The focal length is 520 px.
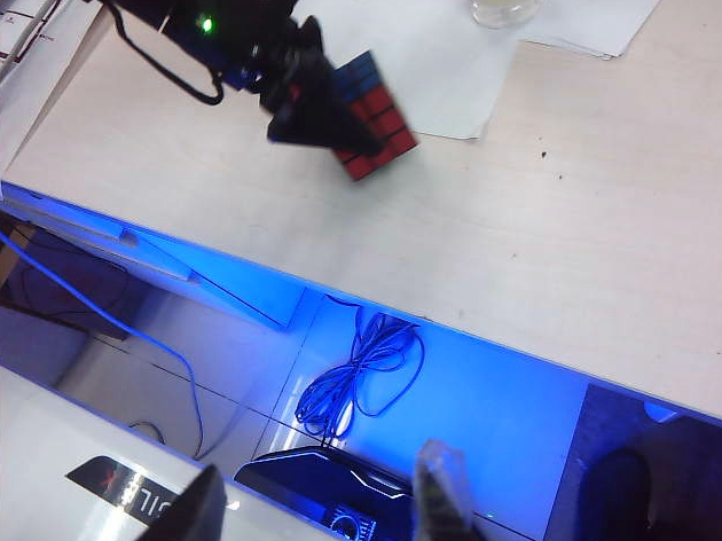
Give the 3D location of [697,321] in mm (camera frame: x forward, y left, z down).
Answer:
(326, -211, 32)

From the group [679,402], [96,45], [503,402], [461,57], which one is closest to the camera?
[679,402]

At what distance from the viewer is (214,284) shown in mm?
985

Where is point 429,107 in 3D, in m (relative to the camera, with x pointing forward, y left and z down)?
(0.443, -0.058, -0.139)

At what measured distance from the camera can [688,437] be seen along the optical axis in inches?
35.63

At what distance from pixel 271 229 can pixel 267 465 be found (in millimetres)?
806

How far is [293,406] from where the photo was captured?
1.183 m

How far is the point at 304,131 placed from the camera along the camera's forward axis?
1.143 feet

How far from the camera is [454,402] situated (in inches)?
42.14

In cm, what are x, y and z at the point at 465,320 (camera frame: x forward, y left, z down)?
(36.9, -7.4, 3.5)

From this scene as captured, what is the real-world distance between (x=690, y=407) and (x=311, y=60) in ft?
1.008

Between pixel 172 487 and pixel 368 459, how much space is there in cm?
75.8

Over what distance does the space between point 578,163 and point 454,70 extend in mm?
138

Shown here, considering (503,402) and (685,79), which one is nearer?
(685,79)

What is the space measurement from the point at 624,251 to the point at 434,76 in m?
0.217

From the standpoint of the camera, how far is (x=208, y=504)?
3.61 inches

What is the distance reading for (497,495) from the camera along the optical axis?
0.986m

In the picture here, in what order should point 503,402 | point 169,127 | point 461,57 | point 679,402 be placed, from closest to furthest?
point 679,402 → point 461,57 → point 169,127 → point 503,402

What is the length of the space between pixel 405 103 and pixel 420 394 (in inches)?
30.26

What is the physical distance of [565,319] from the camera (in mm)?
350

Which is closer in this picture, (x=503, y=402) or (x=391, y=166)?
(x=391, y=166)

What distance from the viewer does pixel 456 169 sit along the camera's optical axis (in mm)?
414

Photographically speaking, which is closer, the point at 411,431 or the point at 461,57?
the point at 461,57
